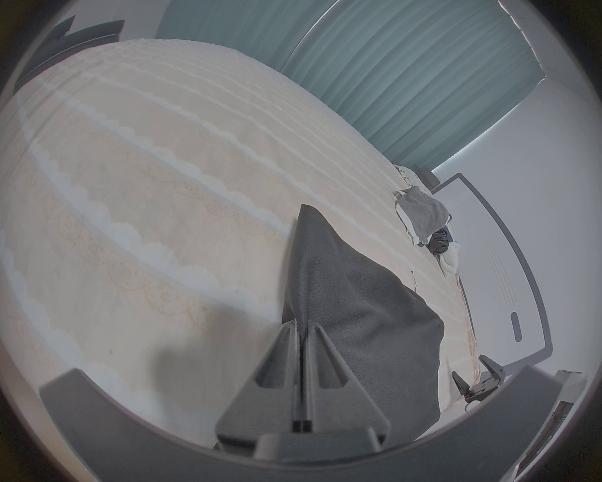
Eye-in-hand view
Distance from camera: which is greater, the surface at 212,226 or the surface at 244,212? The surface at 244,212 is farther.
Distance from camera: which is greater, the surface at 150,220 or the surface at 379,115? The surface at 379,115 is farther.
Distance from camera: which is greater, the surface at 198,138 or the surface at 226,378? The surface at 198,138 is farther.
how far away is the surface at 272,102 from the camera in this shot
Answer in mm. It's roughly 306 millimetres from the lens.
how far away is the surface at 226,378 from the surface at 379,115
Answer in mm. Approximately 1741 millimetres.
